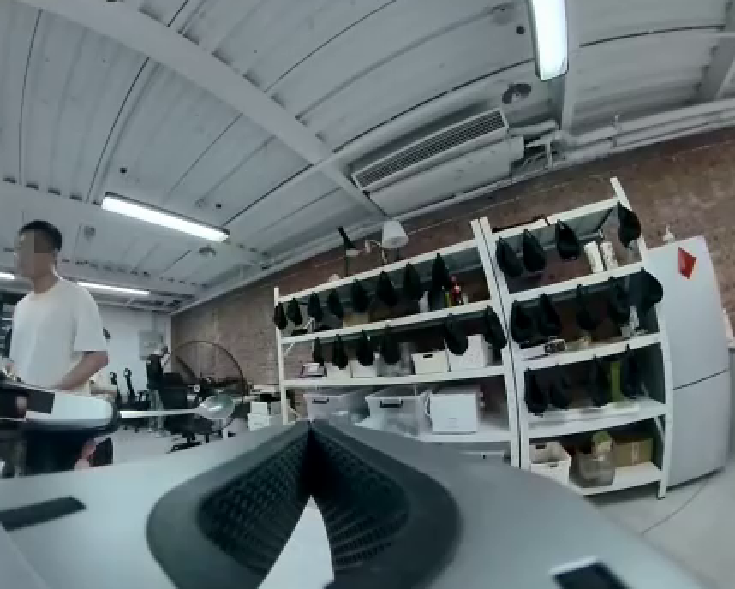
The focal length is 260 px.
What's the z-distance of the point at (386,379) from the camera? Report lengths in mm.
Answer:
Approximately 2064 mm.
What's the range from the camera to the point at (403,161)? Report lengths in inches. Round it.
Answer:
Approximately 85 in.
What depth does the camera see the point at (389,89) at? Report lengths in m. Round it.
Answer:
Approximately 1.73 m.
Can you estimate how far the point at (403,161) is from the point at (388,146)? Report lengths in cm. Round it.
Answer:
Approximately 30 cm.
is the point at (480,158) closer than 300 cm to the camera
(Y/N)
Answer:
Y.
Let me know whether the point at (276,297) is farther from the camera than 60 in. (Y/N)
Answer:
Y.
